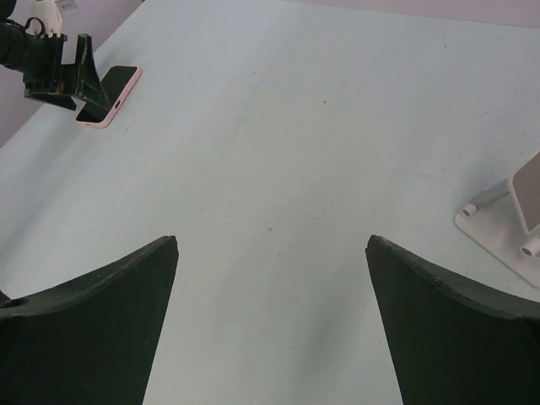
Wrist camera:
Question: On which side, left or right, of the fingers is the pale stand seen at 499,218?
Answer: right

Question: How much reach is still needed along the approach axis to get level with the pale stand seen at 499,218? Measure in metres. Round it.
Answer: ~0.14 metres

